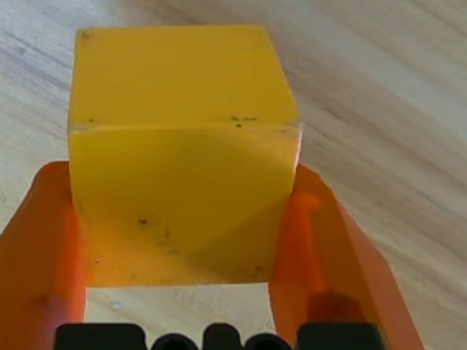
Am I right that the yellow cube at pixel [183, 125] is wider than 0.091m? no
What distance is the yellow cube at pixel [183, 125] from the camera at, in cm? ~11.6cm
